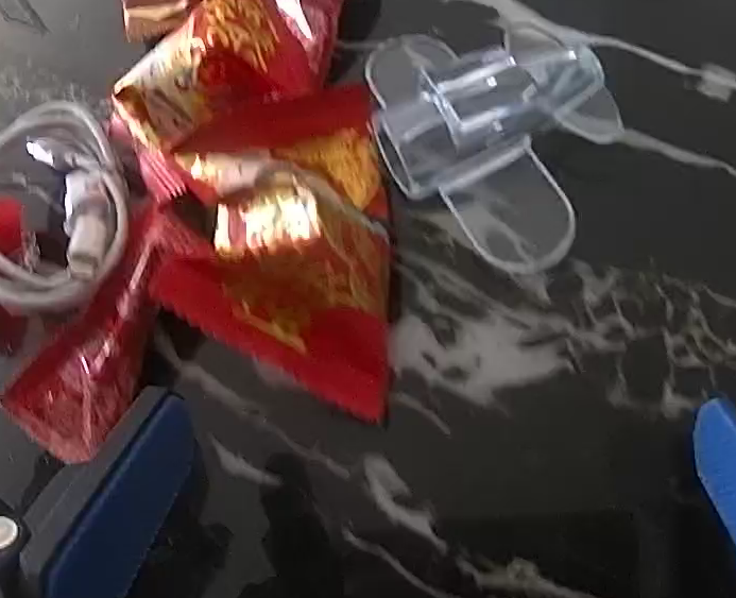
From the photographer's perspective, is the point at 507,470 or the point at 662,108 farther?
the point at 662,108

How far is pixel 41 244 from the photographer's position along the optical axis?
0.610 ft

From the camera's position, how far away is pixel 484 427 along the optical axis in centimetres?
13.6

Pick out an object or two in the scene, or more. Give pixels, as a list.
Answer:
- clear plastic holder [488, 121]

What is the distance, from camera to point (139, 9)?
0.686 feet

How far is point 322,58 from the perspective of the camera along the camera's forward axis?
0.554ft

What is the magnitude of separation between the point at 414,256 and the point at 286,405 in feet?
0.152

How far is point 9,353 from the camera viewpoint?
173 millimetres

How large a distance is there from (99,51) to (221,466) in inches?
6.45

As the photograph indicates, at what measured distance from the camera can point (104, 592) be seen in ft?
0.273

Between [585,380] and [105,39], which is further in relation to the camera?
[105,39]

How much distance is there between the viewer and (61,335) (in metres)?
0.155

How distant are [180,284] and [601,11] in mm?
144

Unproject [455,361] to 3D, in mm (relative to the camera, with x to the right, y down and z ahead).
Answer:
(19, 14, 143)

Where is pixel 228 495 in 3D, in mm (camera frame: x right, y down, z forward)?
(-32, 45, 143)

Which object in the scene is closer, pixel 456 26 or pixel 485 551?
pixel 485 551

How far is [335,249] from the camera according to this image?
130 millimetres
